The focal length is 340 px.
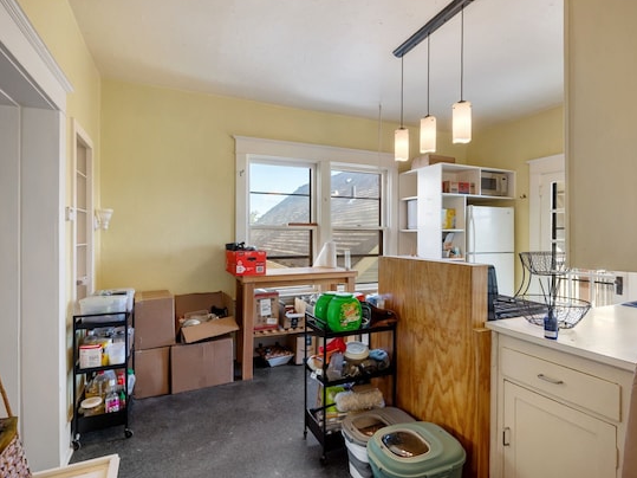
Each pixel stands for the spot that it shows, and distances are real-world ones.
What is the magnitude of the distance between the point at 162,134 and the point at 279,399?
2537 mm

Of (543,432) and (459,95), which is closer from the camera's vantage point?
(543,432)

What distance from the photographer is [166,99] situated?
3.10m

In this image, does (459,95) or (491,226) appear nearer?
(459,95)

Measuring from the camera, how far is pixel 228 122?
3.35m

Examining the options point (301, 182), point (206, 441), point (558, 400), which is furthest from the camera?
point (301, 182)

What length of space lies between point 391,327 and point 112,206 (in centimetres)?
258

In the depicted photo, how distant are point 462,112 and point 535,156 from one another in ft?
7.96

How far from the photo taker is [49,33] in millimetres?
1627

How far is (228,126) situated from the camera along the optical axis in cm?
335

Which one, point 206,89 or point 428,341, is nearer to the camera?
point 428,341

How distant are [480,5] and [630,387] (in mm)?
2064

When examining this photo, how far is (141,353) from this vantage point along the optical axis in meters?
2.58

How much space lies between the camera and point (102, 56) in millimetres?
2533

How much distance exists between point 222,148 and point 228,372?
6.86 feet

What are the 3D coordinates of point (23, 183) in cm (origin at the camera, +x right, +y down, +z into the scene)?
(-148, -27, 165)

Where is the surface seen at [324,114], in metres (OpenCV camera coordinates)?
(0.06, -1.41, 3.79)

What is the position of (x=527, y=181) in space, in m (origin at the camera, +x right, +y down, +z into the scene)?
(2.44, -0.67, 3.98)

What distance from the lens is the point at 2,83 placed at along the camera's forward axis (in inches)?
55.8

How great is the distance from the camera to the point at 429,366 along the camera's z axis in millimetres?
1733

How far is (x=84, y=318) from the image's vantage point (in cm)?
210

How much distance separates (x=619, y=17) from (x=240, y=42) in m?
2.09

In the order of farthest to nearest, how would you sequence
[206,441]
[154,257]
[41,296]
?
[154,257], [206,441], [41,296]
